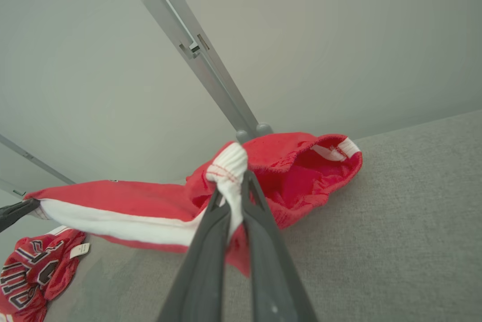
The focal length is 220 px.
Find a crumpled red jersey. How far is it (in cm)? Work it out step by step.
Position in the image: (33, 273)
Edges: (9, 256), (64, 290)
Apparent size = √((64 − 9)² + (290 − 256)²) = 65 px
True size ≈ 10.6 cm
Depth = focal length × true size ÷ apparent size = 220 × 10.6 ÷ 65 = 35.9 cm
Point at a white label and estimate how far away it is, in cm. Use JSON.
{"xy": [80, 250], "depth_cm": 39.9}
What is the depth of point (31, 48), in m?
0.559
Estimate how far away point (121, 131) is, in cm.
74.6
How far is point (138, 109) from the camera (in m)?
0.650
